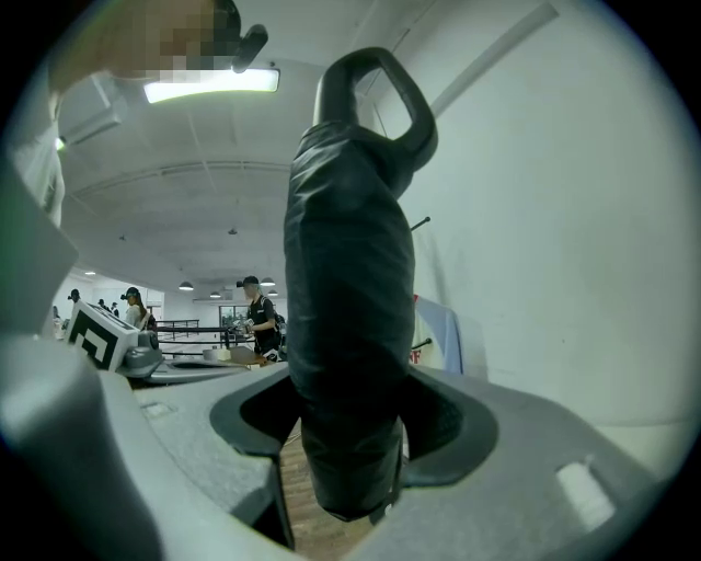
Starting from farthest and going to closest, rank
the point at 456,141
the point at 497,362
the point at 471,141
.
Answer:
the point at 456,141
the point at 471,141
the point at 497,362

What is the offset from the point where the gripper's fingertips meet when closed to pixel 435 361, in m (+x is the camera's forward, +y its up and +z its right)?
(0.408, -0.241, 0.303)

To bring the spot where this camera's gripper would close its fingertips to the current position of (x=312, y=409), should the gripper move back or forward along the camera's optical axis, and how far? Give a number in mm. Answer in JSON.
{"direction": "back", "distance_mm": 33}

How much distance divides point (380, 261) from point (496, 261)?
0.65 meters

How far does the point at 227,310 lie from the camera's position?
4459 mm

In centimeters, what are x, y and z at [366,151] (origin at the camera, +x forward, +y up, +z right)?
(7.1, 6.4, 0.7)

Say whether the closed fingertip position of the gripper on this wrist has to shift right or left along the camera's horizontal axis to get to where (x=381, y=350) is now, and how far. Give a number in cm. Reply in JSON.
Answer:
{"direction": "right", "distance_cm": 2.1}

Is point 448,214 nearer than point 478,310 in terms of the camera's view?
No

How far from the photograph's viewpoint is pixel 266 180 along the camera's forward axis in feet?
8.31

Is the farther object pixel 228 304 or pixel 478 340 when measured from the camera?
pixel 228 304

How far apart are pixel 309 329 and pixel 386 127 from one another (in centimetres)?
152.1

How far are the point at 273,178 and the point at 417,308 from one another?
317.2 cm

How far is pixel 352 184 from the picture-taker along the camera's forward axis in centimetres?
6.8

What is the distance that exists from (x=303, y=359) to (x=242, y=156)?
3.15 meters

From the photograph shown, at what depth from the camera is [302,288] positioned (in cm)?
7.0

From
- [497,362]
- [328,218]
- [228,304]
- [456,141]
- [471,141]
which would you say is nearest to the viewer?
[328,218]

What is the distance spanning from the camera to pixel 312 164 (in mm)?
71

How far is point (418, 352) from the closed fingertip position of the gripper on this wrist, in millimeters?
560

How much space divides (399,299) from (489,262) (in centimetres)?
65.4

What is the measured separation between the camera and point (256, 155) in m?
2.00

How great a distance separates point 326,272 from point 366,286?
0.058 feet

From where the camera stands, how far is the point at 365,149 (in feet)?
0.23

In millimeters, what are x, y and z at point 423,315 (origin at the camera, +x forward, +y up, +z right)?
(567, -134, 261)

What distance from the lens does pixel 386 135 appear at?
39.37 inches

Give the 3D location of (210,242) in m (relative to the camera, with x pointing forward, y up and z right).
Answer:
(3.752, 0.988, -3.926)

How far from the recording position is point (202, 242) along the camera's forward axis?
11.880ft
